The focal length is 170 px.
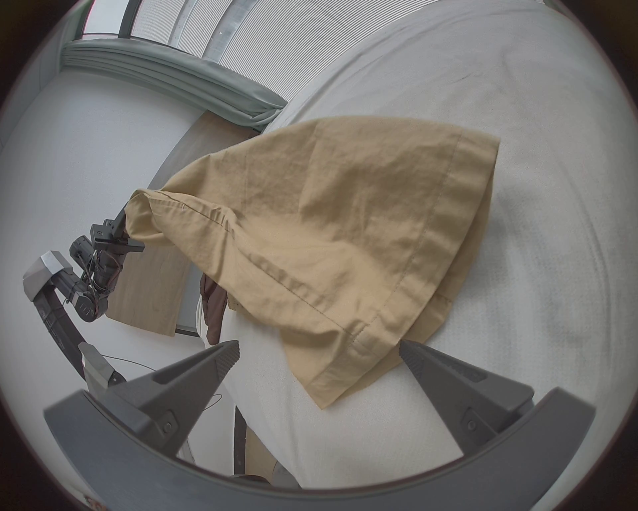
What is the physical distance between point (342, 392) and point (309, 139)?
0.193 metres

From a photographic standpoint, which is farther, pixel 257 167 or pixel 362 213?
pixel 257 167

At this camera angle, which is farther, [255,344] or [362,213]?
[255,344]

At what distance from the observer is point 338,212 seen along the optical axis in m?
0.117

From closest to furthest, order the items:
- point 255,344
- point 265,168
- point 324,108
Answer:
point 265,168 < point 255,344 < point 324,108

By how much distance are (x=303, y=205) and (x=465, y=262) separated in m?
0.119

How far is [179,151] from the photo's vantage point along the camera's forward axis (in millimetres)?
771

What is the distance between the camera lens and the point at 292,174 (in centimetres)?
13.4

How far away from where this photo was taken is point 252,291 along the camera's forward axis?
0.428 feet

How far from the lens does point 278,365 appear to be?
0.594ft

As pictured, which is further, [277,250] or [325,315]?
[277,250]

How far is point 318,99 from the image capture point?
0.413m

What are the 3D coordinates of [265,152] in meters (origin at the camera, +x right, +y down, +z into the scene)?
(-0.050, -0.095, 0.142)

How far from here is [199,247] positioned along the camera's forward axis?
179 mm

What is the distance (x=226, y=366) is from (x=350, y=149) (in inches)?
5.63

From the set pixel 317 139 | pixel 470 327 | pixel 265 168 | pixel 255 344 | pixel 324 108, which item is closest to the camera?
pixel 470 327

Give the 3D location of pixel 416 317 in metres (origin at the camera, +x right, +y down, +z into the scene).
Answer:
(0.057, 0.036, 0.089)

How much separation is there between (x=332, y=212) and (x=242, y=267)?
0.085 metres

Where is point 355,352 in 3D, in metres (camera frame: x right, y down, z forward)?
(0.024, 0.062, 0.100)

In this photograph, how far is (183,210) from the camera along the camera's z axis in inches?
7.06

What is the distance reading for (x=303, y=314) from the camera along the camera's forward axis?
0.114 meters

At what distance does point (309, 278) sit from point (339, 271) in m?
0.021

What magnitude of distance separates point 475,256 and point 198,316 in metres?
0.931
